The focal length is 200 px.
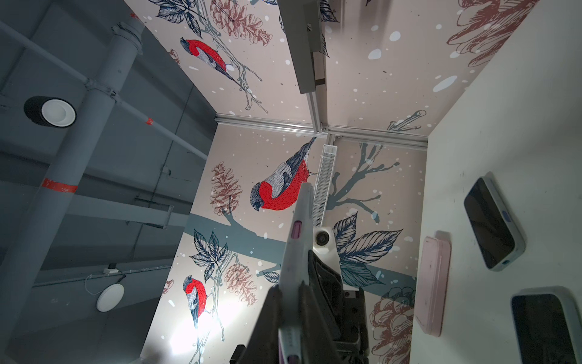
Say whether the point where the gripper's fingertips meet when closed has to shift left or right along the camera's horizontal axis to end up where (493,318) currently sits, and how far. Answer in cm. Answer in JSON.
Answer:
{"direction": "right", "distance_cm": 31.7}

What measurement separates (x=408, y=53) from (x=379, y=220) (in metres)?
0.509

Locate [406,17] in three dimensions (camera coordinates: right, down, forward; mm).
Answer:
(247, -319, 431)

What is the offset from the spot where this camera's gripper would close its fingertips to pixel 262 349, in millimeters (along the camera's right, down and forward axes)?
(-9, -3, -34)

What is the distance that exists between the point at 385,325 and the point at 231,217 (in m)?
0.692

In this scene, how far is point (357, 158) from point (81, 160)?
1.877 m

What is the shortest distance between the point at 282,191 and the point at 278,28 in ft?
1.793

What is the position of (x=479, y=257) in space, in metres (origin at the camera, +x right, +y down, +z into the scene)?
(0.346, 0.132, 0.370)

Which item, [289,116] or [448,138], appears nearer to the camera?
[448,138]

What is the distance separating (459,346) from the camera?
0.386 metres

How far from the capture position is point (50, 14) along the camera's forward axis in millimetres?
1779

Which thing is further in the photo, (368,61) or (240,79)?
(240,79)

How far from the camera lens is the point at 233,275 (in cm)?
84.3

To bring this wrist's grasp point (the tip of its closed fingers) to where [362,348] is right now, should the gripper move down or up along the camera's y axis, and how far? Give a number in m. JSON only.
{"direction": "down", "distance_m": 0.106}

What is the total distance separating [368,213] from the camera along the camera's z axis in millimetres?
787

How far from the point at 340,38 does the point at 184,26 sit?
46.5 centimetres

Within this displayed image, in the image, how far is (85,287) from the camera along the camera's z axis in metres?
1.852

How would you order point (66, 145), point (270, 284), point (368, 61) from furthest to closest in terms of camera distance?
point (66, 145) → point (270, 284) → point (368, 61)

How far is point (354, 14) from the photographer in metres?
0.453

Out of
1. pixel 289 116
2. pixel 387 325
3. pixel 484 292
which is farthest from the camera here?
pixel 289 116

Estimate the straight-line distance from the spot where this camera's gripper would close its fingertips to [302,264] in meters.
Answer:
0.014

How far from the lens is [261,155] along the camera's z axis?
0.954 meters

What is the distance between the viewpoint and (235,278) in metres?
0.838

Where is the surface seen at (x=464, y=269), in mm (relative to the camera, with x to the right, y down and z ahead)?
(351, 168, 409)

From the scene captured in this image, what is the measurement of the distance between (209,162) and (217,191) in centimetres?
15.0

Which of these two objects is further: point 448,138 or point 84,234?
point 84,234

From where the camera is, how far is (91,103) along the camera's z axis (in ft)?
4.869
